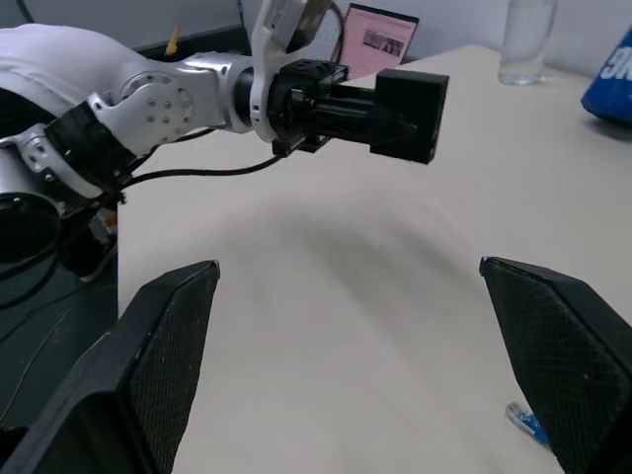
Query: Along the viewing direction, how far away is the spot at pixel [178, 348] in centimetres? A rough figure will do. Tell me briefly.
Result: About 7 centimetres from the camera.
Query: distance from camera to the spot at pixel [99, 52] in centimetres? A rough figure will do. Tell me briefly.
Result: Approximately 29 centimetres.
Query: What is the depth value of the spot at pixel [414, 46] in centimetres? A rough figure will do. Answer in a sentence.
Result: The spot at pixel [414, 46] sits about 91 centimetres away.
